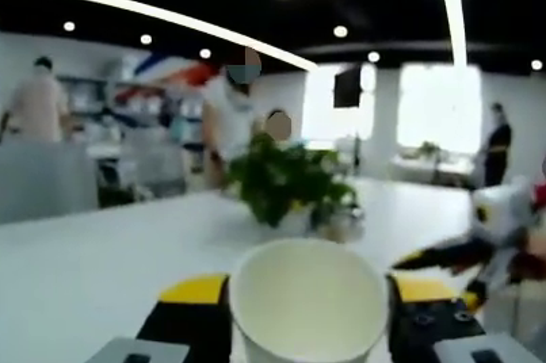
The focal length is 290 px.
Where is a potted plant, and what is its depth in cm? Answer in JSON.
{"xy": [282, 180], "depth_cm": 73.9}
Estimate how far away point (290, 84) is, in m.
6.41
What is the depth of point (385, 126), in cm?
543.6
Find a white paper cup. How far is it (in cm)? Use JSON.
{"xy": [309, 308], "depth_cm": 10.1}
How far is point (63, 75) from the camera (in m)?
3.43
